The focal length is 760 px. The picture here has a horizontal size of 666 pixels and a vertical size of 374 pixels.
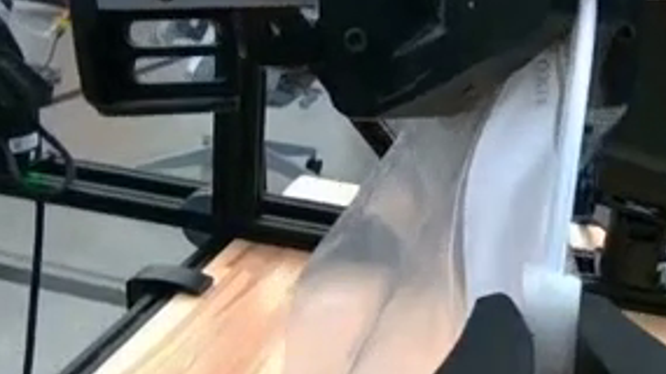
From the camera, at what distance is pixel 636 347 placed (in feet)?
0.266

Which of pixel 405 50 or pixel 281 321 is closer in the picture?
pixel 405 50

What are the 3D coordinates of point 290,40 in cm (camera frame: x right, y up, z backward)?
(-0.9, 3.5, -18.9)

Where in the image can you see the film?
(424, 216)

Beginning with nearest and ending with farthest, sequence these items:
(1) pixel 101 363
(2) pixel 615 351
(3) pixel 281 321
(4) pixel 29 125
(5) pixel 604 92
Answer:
1. (2) pixel 615 351
2. (5) pixel 604 92
3. (1) pixel 101 363
4. (3) pixel 281 321
5. (4) pixel 29 125

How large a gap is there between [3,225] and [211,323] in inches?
80.69

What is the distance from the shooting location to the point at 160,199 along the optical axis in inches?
30.04

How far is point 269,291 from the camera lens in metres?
0.639

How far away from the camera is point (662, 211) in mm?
607

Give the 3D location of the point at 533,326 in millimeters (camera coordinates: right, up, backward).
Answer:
(26, -18, -95)

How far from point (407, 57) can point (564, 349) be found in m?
0.079

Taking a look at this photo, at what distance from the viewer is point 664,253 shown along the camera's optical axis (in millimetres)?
625

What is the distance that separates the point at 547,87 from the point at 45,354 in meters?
1.863

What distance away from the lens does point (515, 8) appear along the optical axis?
0.120 m

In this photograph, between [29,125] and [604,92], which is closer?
[604,92]

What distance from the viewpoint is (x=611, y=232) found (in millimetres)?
636

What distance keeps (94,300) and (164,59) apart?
196.4 cm

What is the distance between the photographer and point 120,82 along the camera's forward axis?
0.192m
